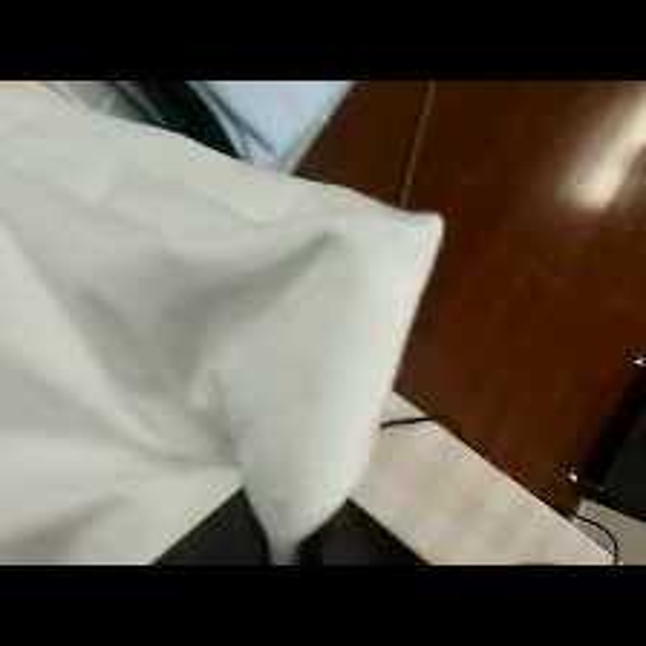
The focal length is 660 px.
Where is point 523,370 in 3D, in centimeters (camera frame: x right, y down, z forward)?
(50.3, 2.2, 136.8)

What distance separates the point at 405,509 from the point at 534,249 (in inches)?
37.12

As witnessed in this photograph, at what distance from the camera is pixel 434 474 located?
1.799 ft

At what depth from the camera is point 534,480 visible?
1.438 m

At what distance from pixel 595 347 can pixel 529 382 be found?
0.208 meters

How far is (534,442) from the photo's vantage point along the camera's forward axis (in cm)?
141.9

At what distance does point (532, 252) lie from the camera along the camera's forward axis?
1321mm

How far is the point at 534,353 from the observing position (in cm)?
137.5

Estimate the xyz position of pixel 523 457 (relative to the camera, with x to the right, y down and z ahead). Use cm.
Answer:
(51.8, 20.7, 140.9)

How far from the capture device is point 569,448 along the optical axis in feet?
4.847

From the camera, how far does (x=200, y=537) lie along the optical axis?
14.4 cm

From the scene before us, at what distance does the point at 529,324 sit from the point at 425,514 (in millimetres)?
913

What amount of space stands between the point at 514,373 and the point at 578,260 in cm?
27.7

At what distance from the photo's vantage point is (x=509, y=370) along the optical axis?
1348 mm

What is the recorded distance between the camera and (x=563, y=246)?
1.360 metres

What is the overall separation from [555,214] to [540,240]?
62mm

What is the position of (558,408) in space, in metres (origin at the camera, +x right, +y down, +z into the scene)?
(0.603, 0.105, 1.437)

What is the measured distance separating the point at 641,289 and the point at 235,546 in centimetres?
161.0
